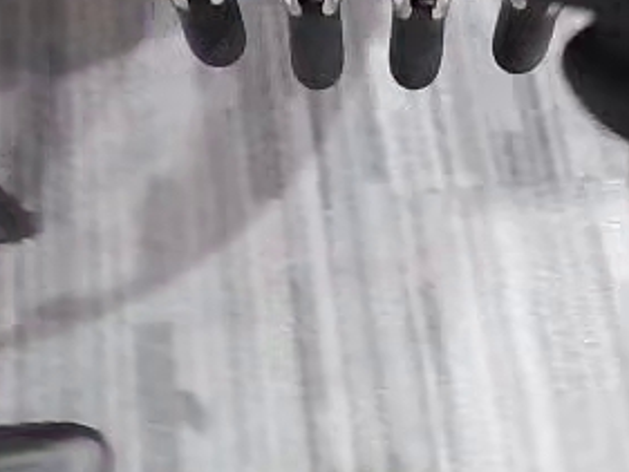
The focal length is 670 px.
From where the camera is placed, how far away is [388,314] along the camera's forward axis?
609mm

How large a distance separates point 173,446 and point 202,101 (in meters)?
0.32

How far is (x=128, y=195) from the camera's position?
25.06 inches

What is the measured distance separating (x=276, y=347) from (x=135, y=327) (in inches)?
4.83

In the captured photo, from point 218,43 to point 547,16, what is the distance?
82 millimetres

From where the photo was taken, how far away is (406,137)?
25.66 inches

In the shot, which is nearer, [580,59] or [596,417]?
[580,59]

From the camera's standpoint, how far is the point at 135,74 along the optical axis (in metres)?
0.67

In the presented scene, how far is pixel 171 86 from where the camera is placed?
664 millimetres

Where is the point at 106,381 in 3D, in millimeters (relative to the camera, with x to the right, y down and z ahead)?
(-175, 124, 599)

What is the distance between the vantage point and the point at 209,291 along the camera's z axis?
617mm

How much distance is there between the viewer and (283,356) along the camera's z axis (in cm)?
60.5

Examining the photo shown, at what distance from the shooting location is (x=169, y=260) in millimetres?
623

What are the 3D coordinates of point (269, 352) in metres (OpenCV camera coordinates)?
(-0.038, 0.103, 0.606)

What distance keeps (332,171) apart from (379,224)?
69 millimetres

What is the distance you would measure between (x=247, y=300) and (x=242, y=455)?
0.13 metres

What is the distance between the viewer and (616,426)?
1.922ft

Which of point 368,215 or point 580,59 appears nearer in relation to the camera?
point 580,59

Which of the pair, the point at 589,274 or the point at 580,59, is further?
the point at 589,274

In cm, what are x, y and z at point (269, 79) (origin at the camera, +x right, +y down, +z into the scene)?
(-4.2, -15.3, 66.8)

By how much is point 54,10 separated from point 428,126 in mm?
376
